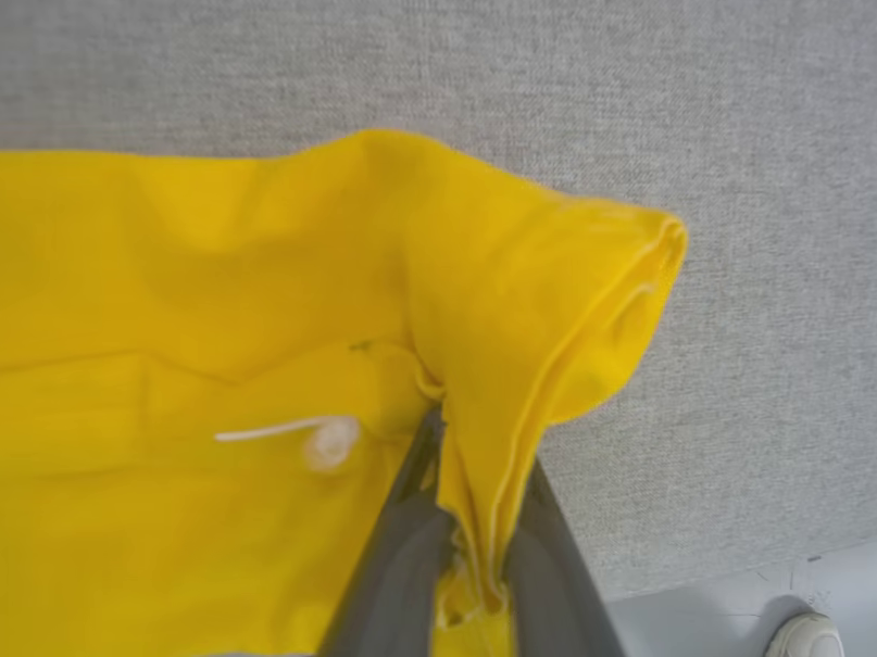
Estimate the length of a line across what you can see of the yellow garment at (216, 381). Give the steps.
Actual size ≈ 13.1 cm
Endpoints: (209, 160), (225, 650)
Size in the image = √((225 − 209)² + (650 − 160)²) = 490 px
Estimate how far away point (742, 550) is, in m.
0.20
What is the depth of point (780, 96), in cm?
15.9
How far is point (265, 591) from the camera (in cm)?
14.6
